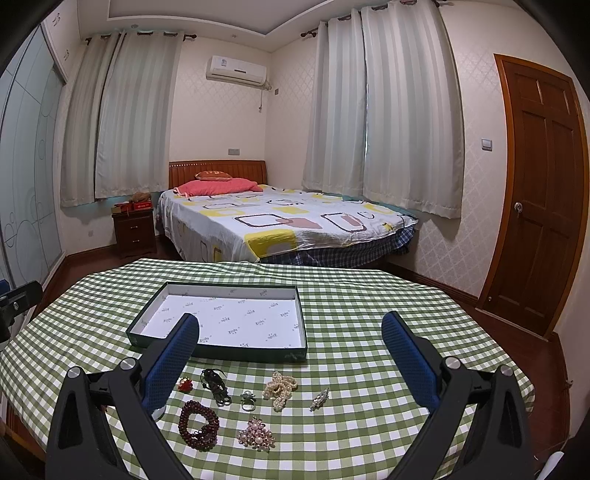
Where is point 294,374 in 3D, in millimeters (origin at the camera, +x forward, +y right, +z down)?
(323, 10, 192)

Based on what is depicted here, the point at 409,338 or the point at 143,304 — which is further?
the point at 143,304

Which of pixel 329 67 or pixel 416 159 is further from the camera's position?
pixel 329 67

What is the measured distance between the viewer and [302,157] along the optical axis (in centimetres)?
249.6

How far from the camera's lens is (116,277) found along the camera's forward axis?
0.57 meters

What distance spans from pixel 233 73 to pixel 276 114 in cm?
86.2

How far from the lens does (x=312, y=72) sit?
205.6 centimetres

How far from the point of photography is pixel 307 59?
6.679 feet

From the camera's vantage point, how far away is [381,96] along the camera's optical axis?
1474 millimetres

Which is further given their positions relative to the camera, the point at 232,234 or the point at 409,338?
the point at 232,234

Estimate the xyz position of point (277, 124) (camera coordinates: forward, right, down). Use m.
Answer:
(2.723, -0.143, -1.751)

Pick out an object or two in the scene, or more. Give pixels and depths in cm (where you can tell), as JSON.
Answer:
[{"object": "pearl strand", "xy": [280, 390]}, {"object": "ring", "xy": [249, 401]}, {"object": "dark green shallow box", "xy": [236, 355], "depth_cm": 33.4}, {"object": "red charm", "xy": [185, 384], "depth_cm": 26.7}, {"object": "dark bead bracelet", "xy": [198, 425]}, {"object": "silver brooch", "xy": [319, 399], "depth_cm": 26.7}]

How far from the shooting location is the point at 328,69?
1.76 metres

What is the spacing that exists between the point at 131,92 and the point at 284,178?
2275 millimetres

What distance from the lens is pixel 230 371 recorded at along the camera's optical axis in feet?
1.04

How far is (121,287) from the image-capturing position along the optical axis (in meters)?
0.52

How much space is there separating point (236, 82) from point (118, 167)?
1.89 meters

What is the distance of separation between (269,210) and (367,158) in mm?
1142
